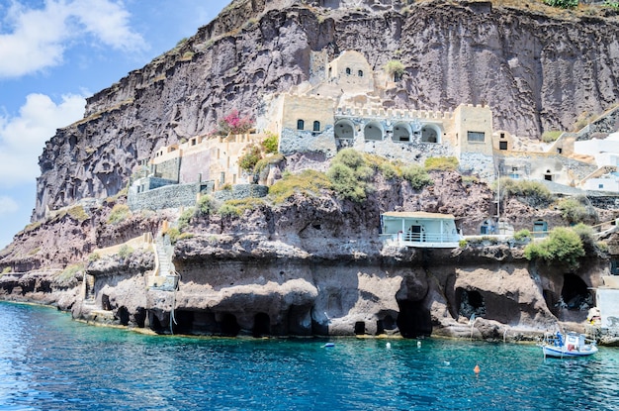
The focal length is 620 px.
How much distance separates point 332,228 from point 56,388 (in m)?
22.2

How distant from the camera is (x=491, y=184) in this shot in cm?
4891

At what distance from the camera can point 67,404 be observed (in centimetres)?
2330

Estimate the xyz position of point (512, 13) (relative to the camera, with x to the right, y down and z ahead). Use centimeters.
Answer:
(2424, -2289, 7338)

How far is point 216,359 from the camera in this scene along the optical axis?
32.0m

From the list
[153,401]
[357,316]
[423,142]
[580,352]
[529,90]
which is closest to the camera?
[153,401]

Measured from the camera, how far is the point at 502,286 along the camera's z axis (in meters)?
42.2

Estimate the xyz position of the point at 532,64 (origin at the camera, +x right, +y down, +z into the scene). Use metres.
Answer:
(26.87, -16.92, 74.12)

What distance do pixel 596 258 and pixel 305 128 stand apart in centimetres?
2317

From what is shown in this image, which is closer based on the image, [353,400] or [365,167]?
[353,400]

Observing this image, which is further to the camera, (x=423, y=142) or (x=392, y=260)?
(x=423, y=142)

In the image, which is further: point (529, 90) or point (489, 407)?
point (529, 90)

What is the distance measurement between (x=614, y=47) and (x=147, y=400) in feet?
240

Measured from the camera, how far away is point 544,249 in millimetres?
41906

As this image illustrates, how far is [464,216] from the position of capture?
46.7 metres

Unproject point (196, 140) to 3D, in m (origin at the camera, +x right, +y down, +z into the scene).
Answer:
(-10.87, -6.26, 59.03)

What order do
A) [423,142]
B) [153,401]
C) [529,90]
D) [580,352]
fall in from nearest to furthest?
[153,401], [580,352], [423,142], [529,90]

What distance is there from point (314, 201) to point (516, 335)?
16076mm

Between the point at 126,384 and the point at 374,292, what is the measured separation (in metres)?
20.3

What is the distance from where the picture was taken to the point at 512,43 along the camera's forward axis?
2872 inches

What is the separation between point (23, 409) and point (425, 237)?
30.1 metres

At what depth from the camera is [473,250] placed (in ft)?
142

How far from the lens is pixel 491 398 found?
83.7 feet
